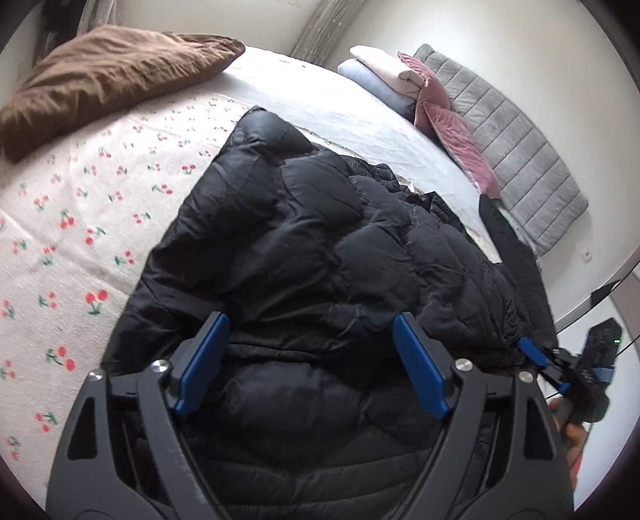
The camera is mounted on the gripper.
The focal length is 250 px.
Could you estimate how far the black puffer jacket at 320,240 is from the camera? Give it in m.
Approx. 0.135 meters
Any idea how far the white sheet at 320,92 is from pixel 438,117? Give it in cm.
Approx. 84.4 centimeters
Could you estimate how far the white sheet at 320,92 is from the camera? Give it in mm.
Approx. 602 millimeters
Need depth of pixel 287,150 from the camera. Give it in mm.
Approx. 166 millimeters
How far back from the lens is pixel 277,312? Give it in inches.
Approx. 4.7 inches
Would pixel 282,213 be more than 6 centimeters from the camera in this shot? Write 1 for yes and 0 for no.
1
